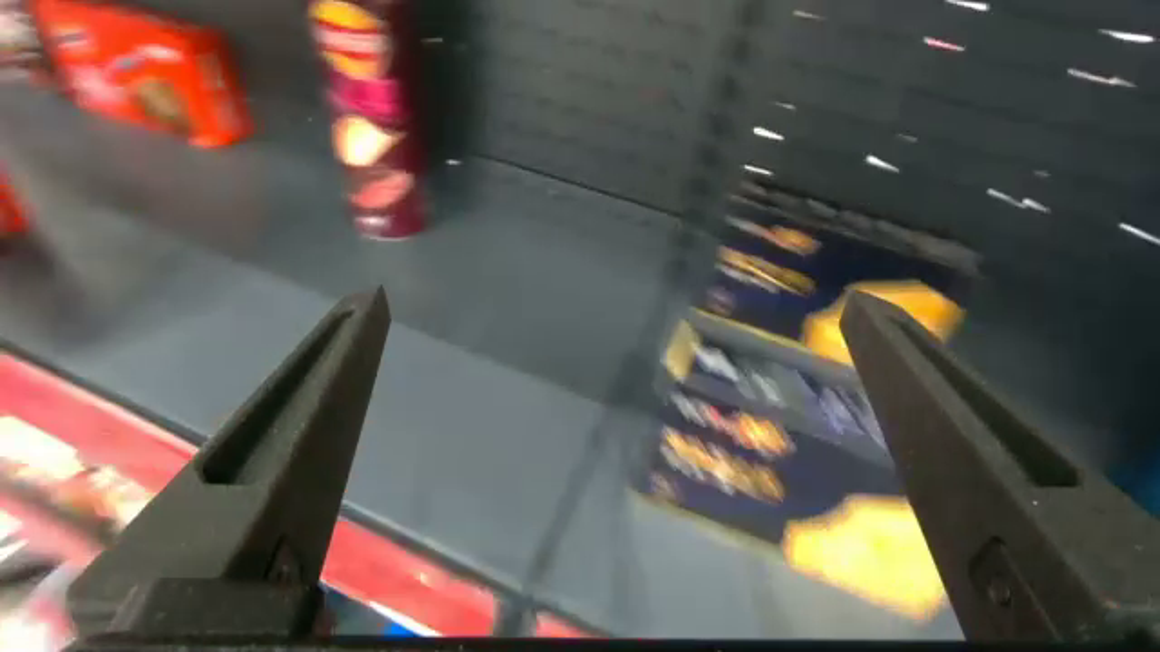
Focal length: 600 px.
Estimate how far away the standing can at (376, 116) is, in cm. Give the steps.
Physical span: about 6.1 cm
Opposite edges: (333, 122), (419, 112)
Apparent span = sqrt((419 - 333)^2 + (122 - 112)^2) = 87 px
Depth = focal length * physical span / apparent span = 600 * 6.1 / 87 = 42.1 cm
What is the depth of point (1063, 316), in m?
0.428
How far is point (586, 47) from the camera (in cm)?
41.0
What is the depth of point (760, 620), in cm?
30.7
